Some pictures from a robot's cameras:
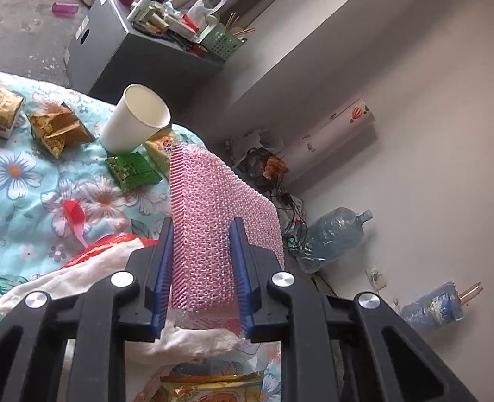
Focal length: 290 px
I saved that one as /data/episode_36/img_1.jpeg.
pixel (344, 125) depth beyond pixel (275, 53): 0.26 meters.
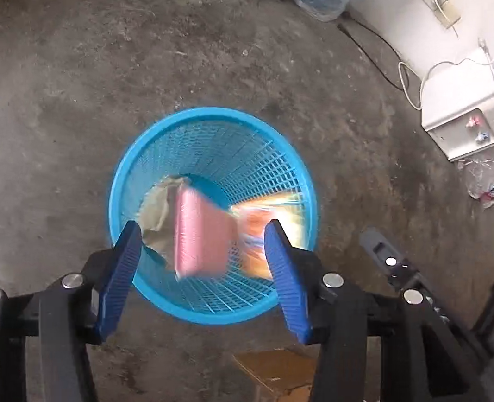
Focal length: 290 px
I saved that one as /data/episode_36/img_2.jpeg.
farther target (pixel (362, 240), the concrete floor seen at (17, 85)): The concrete floor seen at (17, 85).
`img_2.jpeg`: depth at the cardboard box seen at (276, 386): 0.38 meters.
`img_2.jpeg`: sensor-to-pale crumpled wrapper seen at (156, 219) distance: 0.43 meters.
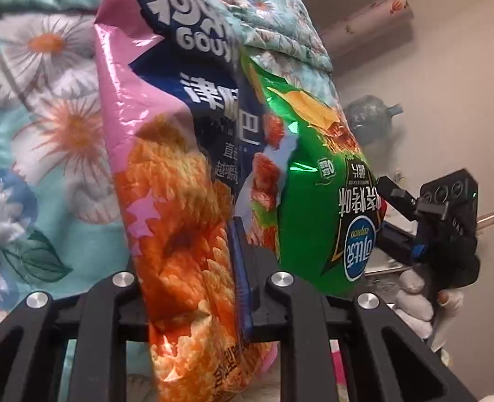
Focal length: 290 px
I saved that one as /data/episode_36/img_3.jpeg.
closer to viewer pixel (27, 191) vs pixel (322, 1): Pixel (27, 191).
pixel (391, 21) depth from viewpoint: 1.19 meters.
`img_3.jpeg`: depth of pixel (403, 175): 1.63 meters.
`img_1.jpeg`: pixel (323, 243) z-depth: 1.60 meters.
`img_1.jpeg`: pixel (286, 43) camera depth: 1.18 meters.
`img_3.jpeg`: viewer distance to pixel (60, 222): 0.11 meters.
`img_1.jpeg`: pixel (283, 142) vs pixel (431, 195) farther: Pixel (283, 142).
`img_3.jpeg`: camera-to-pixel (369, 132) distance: 1.48 meters.
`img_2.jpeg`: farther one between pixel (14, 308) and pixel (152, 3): Pixel (152, 3).
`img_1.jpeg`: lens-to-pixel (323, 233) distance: 1.61 meters.
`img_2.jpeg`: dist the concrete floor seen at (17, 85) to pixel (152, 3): 0.38 meters.
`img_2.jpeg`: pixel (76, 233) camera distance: 0.44 meters.
